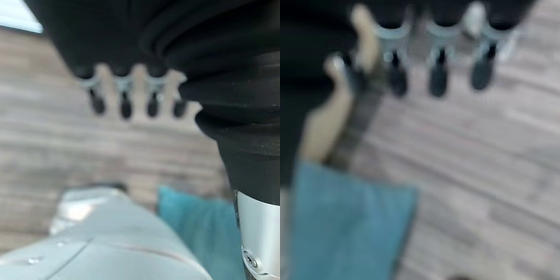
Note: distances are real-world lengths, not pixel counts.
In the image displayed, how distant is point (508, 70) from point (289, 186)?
684mm

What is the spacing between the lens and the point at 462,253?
0.604 m

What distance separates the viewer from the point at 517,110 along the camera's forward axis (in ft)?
2.232

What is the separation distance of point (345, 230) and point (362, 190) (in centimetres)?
7.4

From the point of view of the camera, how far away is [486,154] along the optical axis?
26.06 inches

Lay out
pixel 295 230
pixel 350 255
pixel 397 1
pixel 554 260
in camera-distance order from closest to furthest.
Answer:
1. pixel 397 1
2. pixel 295 230
3. pixel 350 255
4. pixel 554 260

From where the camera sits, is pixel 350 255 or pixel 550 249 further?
pixel 550 249

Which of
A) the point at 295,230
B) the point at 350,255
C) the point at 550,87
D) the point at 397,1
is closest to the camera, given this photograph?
the point at 397,1

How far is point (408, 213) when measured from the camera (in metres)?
0.605

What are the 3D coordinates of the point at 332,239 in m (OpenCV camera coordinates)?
(-0.143, 0.165, 0.473)

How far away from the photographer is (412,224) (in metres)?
0.645

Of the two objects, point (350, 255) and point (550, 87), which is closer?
point (350, 255)

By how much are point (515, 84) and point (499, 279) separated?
44.5 cm

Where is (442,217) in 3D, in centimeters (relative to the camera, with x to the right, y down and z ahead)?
(5.0, 17.3, 63.6)

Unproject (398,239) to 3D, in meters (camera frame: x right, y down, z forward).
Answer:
(-0.043, 0.204, 0.583)

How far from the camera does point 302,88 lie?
0.237ft

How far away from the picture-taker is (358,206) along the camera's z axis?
511 millimetres

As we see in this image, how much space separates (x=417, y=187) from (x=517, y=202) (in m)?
0.224

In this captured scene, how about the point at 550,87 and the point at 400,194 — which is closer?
the point at 400,194

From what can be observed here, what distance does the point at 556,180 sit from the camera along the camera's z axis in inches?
24.06

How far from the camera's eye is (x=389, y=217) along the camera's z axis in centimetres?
56.1

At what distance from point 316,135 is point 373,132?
16.0cm

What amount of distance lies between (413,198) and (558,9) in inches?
24.16
